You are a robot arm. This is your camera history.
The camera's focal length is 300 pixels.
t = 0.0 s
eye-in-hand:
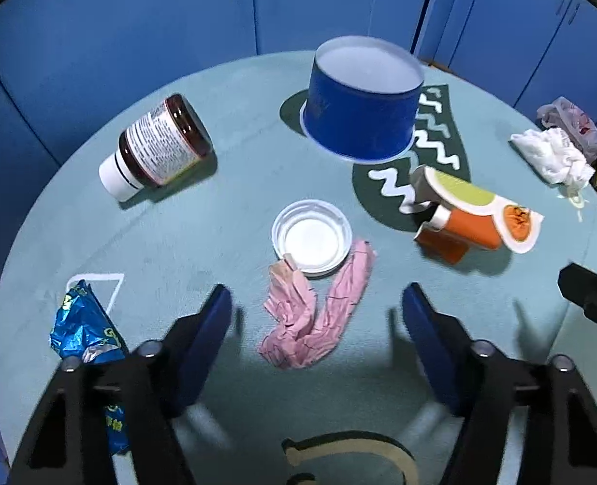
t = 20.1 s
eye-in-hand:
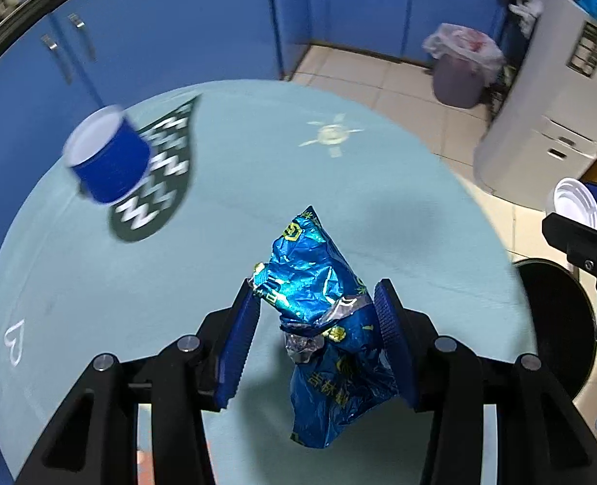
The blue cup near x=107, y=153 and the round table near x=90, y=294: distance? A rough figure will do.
~11 cm.

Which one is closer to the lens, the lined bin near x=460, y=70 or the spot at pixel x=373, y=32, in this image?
The lined bin near x=460, y=70.

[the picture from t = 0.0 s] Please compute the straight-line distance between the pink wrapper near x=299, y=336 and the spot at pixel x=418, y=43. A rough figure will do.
~117 cm.

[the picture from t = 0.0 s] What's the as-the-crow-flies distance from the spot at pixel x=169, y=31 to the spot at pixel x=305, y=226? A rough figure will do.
~35 cm.

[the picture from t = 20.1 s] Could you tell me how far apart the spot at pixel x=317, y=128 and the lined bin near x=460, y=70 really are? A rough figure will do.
~103 cm.

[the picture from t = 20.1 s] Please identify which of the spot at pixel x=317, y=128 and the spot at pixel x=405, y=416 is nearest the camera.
The spot at pixel x=405, y=416.

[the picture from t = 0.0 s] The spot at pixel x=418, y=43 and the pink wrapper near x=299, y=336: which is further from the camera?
The spot at pixel x=418, y=43.

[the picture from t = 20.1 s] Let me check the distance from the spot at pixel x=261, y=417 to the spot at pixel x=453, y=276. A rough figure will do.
~15 cm.

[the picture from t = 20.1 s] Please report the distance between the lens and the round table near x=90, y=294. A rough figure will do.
~20 cm.

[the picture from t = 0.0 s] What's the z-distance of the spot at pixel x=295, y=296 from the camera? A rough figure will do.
~13 cm.

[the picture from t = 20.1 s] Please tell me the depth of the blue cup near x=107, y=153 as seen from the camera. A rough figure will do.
~20 cm.

